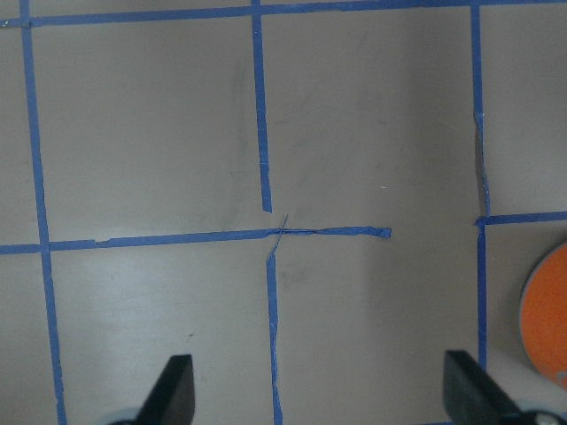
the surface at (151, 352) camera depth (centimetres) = 45.9
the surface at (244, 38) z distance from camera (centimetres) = 44.1
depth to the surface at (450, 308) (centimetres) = 46.7
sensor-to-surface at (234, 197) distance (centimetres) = 45.2
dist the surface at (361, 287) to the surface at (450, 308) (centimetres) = 10.6
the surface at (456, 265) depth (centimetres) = 46.4
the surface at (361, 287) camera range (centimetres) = 46.2
